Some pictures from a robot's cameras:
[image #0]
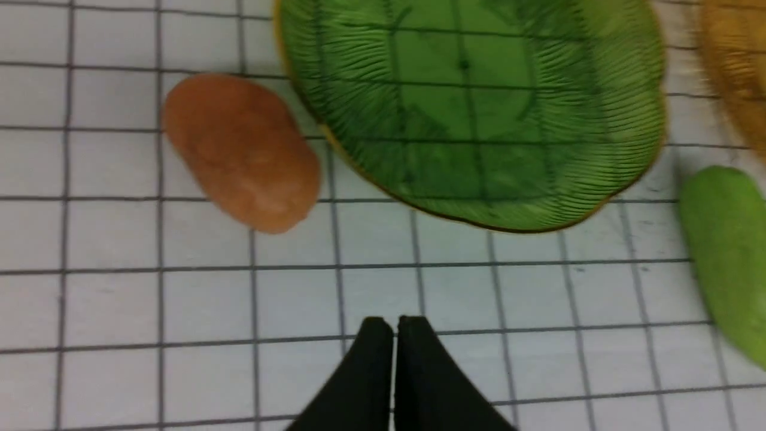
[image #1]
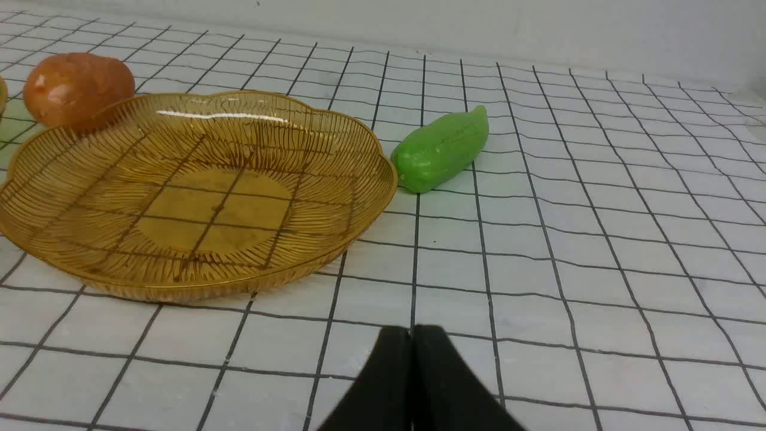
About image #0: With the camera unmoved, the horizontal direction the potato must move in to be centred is right.
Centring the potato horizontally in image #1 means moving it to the right.
